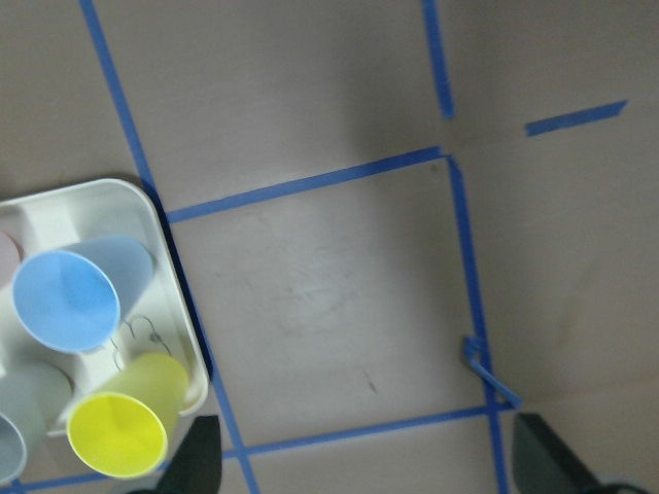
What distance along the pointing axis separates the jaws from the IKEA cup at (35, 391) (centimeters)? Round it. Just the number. 23
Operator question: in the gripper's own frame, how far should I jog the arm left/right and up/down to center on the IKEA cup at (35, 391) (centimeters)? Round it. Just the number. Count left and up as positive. [+26, -9]
